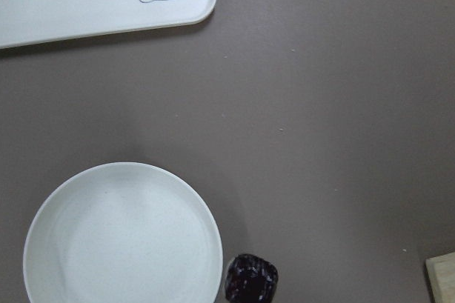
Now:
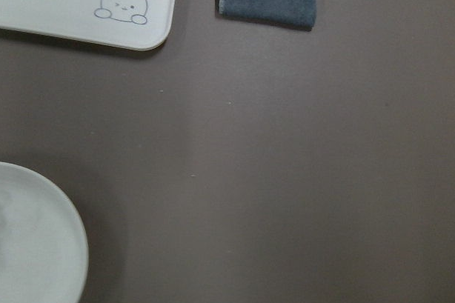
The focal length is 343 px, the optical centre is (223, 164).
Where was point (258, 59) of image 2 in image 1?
out of view
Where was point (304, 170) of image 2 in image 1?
[384, 93]
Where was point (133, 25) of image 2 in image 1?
[179, 1]
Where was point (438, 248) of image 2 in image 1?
out of view
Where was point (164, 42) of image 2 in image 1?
[214, 9]
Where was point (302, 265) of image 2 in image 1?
[407, 183]
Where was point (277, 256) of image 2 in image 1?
[381, 182]
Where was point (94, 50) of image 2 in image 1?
[150, 36]
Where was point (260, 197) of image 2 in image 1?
[349, 131]
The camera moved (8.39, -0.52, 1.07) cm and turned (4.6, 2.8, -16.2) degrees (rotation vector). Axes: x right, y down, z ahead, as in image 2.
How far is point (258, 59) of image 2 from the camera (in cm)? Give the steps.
Same point in image 1: out of view, so can't triangulate
Depth by eye ≈ 41.3 cm
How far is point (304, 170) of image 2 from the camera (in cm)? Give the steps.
Same point in image 1: (384, 93)
Lens distortion: small
With the camera's turn undone = (384, 93) rotated by (-4.6, -2.8, 16.2) degrees = (372, 166)
Disparity in x = 372 - 304 = 68 px
Pixels from centre = 372 - 223 = 149 px
Depth = (focal length · move right - pixels from centre · move ahead) / disparity = (343 · 8.39 - 149 · 1.07) / 68 = (2877.77 - 159.43) / 68 = 2718.34 / 68 = 40.0 cm
